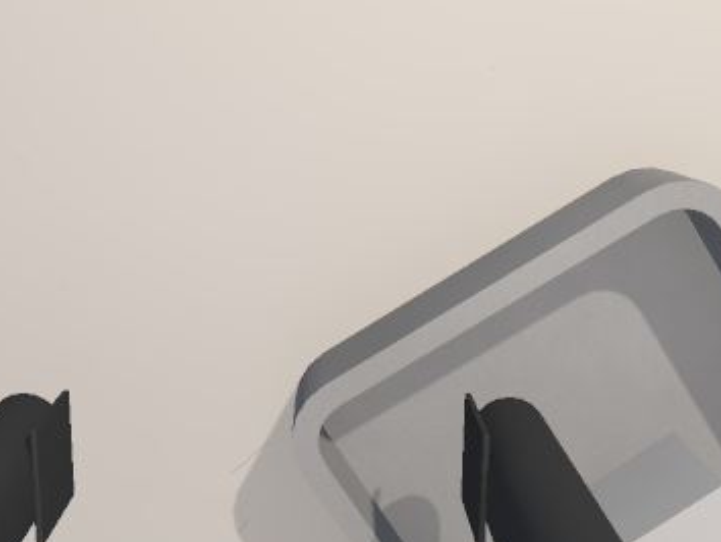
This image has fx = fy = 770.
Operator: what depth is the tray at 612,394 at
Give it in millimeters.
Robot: Somewhere near 161 millimeters.
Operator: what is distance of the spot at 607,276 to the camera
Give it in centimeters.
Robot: It's 15.4 centimeters away.
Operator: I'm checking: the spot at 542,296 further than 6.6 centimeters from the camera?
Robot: yes
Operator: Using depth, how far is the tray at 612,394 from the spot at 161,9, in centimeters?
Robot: Best guess: 11.6 centimeters.
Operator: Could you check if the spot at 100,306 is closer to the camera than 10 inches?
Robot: yes
